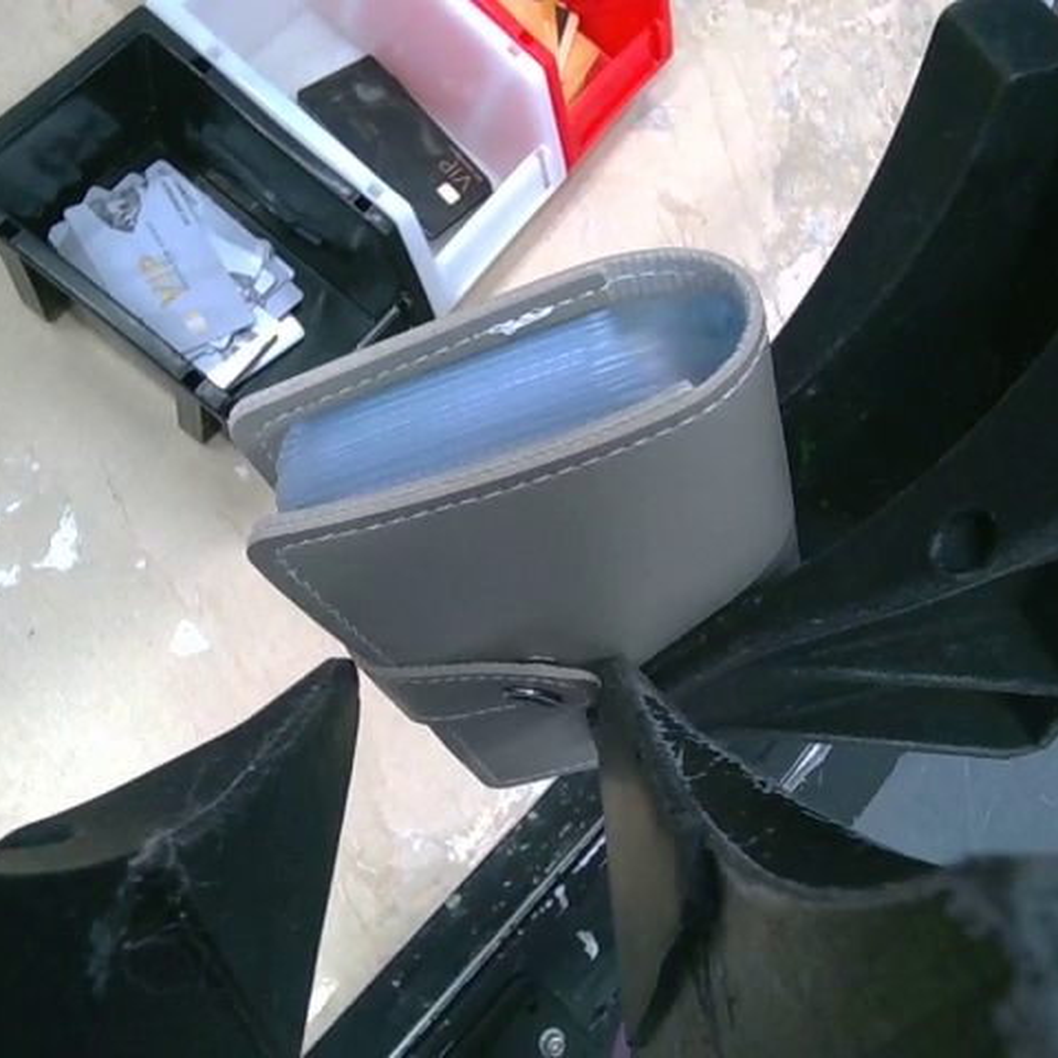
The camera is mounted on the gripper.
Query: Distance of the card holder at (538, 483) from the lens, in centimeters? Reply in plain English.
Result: The camera sees the card holder at (538, 483) at a depth of 10.1 centimeters.
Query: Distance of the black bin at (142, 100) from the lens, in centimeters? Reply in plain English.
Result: The camera sees the black bin at (142, 100) at a depth of 39.9 centimeters.
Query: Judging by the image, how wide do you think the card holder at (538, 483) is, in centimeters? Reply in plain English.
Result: The true width of the card holder at (538, 483) is 6.7 centimeters.
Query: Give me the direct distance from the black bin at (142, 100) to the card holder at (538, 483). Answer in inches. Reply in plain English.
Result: Measured in 3D, the distance from the black bin at (142, 100) to the card holder at (538, 483) is 15.8 inches.
